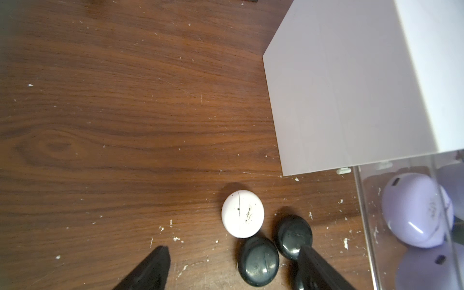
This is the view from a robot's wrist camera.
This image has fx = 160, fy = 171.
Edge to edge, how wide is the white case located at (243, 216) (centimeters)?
around 4.9 centimeters
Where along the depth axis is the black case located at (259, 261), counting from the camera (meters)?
around 0.173 meters
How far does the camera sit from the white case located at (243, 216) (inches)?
around 7.0 inches
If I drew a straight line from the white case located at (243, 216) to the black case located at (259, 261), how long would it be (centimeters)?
around 4.6 centimeters
